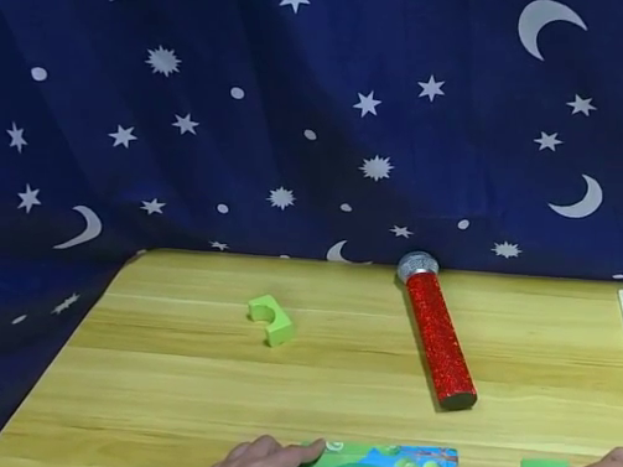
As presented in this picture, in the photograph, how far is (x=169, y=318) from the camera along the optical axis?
70.6cm

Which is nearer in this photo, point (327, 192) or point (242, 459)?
point (242, 459)

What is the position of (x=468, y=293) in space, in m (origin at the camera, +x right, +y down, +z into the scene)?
(0.198, 0.084, 0.701)

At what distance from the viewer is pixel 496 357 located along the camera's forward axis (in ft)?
2.004

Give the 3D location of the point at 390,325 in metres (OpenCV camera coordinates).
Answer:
(0.094, 0.121, 0.667)

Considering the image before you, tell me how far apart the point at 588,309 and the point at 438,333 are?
0.210 meters

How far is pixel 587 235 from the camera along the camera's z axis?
0.660 m

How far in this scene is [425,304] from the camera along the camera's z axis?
639 mm

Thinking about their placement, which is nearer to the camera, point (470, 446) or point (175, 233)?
point (470, 446)

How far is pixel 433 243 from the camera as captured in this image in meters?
0.688

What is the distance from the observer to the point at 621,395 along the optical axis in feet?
1.827

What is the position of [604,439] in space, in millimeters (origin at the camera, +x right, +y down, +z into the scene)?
(284, 223, 519)

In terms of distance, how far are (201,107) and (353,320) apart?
0.316 meters

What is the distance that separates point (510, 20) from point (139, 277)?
1.822 feet

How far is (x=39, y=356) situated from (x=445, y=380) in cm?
42.5

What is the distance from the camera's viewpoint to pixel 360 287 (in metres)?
0.732

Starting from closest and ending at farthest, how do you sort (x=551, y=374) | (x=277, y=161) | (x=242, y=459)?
(x=242, y=459) → (x=551, y=374) → (x=277, y=161)

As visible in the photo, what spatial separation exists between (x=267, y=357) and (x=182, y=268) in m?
0.210

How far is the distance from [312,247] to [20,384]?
0.355 meters

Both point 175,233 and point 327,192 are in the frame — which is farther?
point 175,233

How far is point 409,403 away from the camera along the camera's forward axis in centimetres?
57.7

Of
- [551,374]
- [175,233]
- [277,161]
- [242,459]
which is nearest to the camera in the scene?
[242,459]

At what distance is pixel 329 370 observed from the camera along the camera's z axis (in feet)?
2.035
